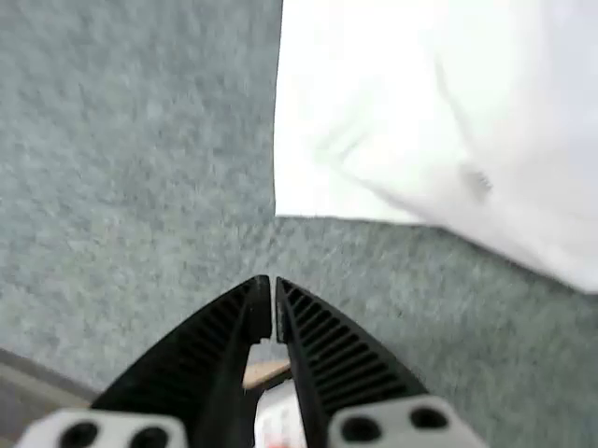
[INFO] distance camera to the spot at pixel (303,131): 0.190 m
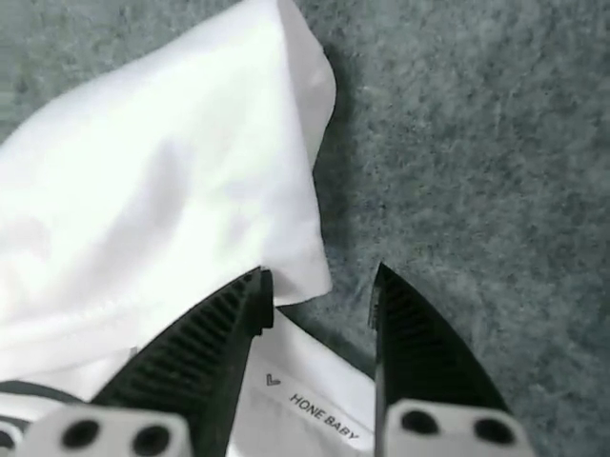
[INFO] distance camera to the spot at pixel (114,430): 0.074 m
